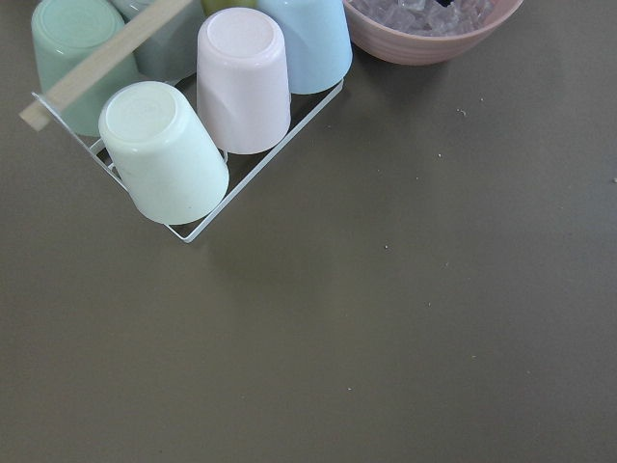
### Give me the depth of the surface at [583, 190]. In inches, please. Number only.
17.6

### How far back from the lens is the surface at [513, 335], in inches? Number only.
16.2

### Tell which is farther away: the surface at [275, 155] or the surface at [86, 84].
surface at [275, 155]

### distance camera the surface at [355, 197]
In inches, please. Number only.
17.2

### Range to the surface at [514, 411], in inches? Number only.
15.6

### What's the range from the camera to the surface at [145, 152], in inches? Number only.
10.6

